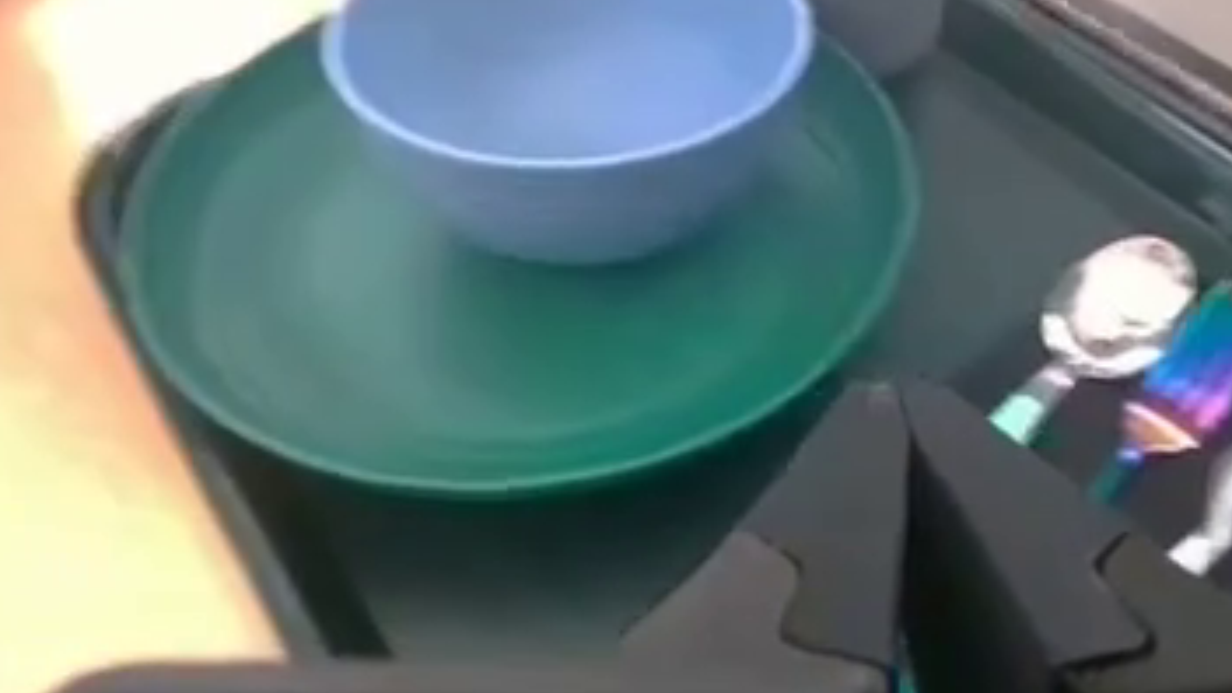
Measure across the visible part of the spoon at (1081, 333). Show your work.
Actual size ~ 3.7 cm
Edges: (1043, 310), (1138, 369)
Size in the image = sqrt((1138 - 1043)**2 + (369 - 310)**2) = 112 px
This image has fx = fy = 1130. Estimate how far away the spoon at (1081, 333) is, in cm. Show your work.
Depth = focal length * actual size / size in the image = 1130 * 3.7 / 112 = 37.3 cm
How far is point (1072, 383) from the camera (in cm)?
36.3
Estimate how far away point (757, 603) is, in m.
0.064
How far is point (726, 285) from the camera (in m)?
0.380
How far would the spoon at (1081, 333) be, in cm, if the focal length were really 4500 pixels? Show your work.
Depth = focal length * actual size / size in the image = 4500 * 3.7 / 112 = 148.7 cm
